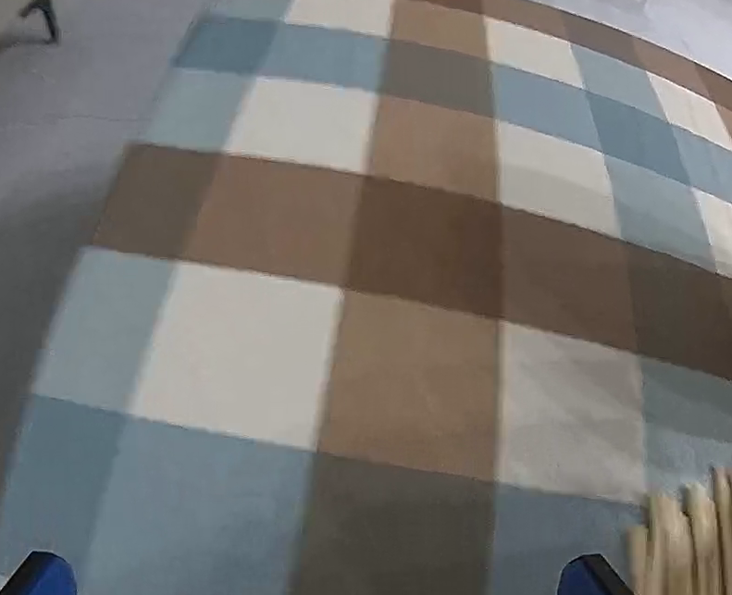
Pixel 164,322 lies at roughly 8 inches from the camera.
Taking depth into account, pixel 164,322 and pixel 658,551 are 8 inches apart.
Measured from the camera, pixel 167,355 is 7 inches away.
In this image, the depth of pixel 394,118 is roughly 11 inches.
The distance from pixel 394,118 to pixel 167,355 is 6 inches.
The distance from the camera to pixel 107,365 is 7 inches.
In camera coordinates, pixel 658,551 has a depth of 7 inches.
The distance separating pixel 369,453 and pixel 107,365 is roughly 4 inches.
